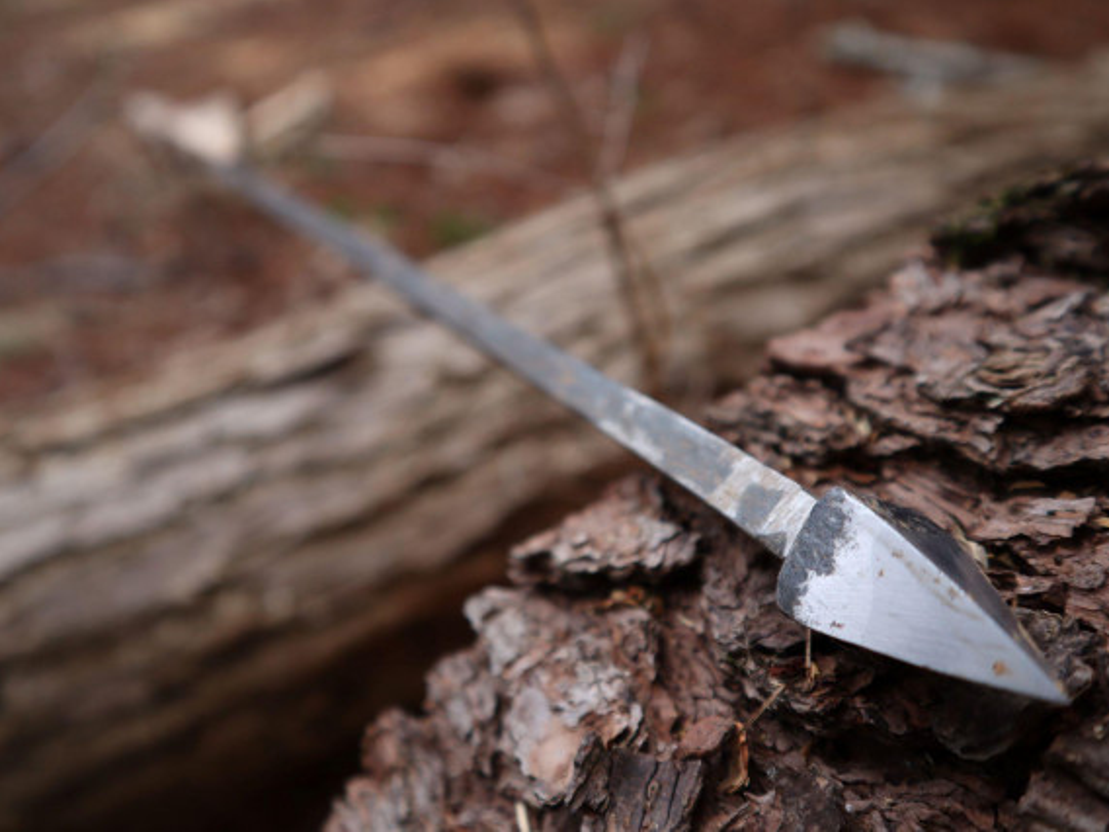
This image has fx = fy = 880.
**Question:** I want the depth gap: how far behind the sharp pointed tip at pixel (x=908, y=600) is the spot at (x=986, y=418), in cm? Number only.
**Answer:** 3.9

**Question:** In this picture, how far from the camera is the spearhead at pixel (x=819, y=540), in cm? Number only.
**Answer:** 15.9

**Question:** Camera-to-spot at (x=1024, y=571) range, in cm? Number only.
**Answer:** 16.9

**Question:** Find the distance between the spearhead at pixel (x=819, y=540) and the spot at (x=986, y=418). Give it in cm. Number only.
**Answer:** 5.8

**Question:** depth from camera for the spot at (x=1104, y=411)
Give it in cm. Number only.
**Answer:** 18.0

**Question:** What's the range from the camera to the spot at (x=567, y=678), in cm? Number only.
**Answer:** 18.8

